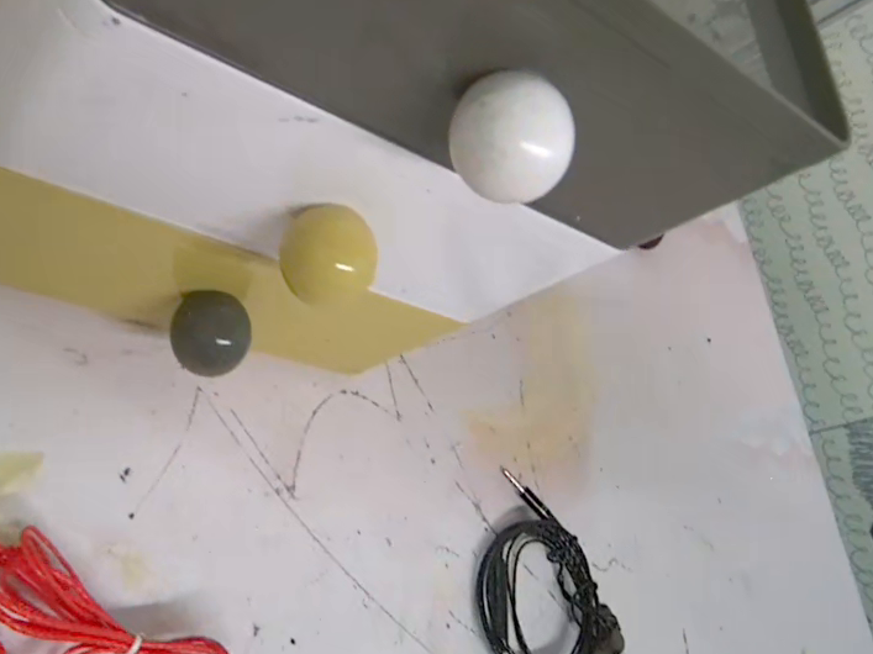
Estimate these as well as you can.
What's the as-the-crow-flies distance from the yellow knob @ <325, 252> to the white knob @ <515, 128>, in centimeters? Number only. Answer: 7.2
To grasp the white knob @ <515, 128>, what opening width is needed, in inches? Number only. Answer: 1.1
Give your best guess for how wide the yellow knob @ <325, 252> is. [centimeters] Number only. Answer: 2.9
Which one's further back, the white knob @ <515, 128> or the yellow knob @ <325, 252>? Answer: yellow knob
